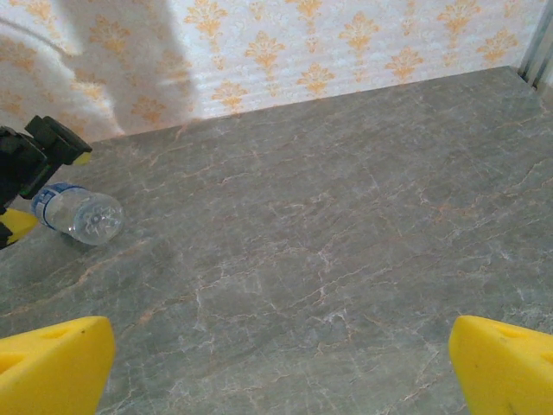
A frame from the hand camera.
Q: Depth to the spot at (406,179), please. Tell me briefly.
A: Depth: 43.3 cm.
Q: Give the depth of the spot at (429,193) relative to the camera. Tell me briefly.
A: Close to 41.3 cm.
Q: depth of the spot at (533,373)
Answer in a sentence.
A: I'd estimate 6.5 cm.
